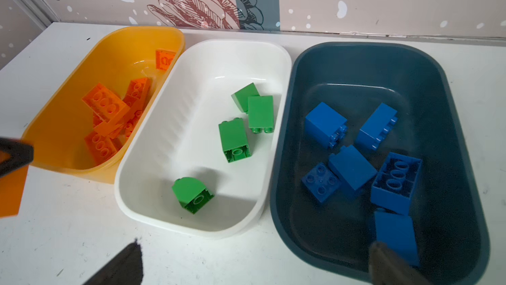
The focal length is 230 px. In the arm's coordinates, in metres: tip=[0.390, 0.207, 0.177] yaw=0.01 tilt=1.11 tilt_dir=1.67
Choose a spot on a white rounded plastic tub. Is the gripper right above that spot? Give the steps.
White rounded plastic tub: at (178, 119)
Going straight down, the gripper lands at: (281, 281)
Offset right in the image ≈ -0.131 m
Offset up in the image ≈ 0.181 m
Image right, in the arm's axes = (cos(yaw), sin(yaw)) = (cos(0.01), sin(0.01)) = (1.000, 0.010)
Image up, in the arm's axes = (-sin(yaw), cos(yaw)) = (-0.010, 1.000)
Move = offset right × image right + offset up × image up = -0.131 × (1.000, 0.010) + 0.181 × (-0.010, 1.000) = (-0.133, 0.180) m
Target = tip + move = (0.390, 0.207) + (-0.133, 0.180) = (0.257, 0.387) m
Distance to move = √((-0.133)² + 0.180²) = 0.224 m
Lined up (within 0.02 m)? 0.224 ≥ 0.02, so no
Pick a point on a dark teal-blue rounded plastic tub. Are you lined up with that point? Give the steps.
Dark teal-blue rounded plastic tub: at (453, 140)
Going straight down, the gripper lands at: (281, 281)
Offset right in the image ≈ 0.170 m
Offset up in the image ≈ 0.095 m
Image right, in the arm's axes = (cos(yaw), sin(yaw)) = (cos(0.01), sin(0.01)) = (1.000, 0.010)
Image up, in the arm's axes = (-sin(yaw), cos(yaw)) = (-0.010, 1.000)
Move = offset right × image right + offset up × image up = 0.170 × (1.000, 0.010) + 0.095 × (-0.010, 1.000) = (0.169, 0.097) m
Target = tip + move = (0.390, 0.207) + (0.169, 0.097) = (0.559, 0.304) m
Distance to move = √(0.169² + 0.097²) = 0.195 m
Lined up (within 0.02 m)? 0.195 ≥ 0.02, so no
